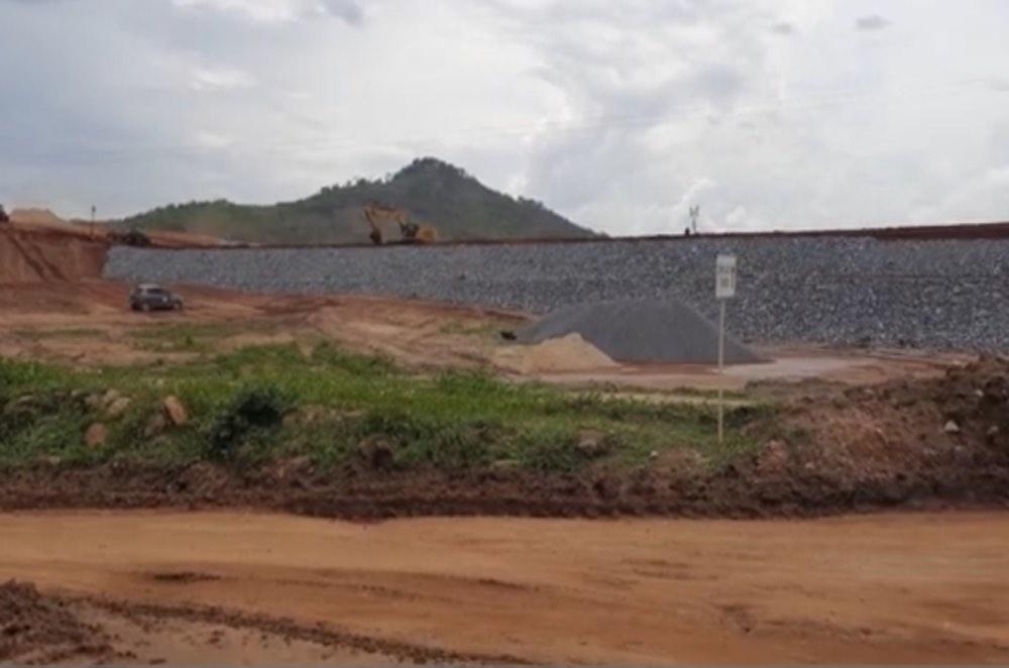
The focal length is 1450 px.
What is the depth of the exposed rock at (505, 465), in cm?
1562.5
